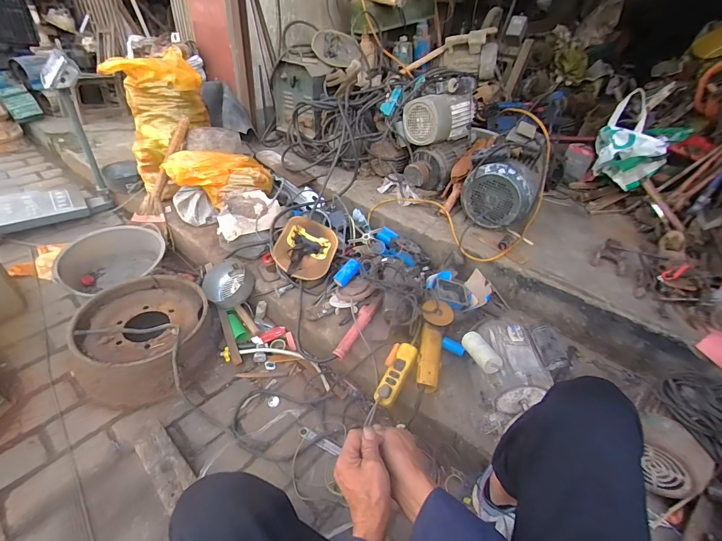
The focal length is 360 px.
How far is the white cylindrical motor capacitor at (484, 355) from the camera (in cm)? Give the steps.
Opposite edges: (465, 333), (497, 371)
True size ≈ 13.0 cm
Size in pixels = √((497 − 465)² + (371 − 333)²) = 50 px
Distance from the camera = focal length × true size / size in pixels = 360 × 13.0 / 50 = 93.6 cm
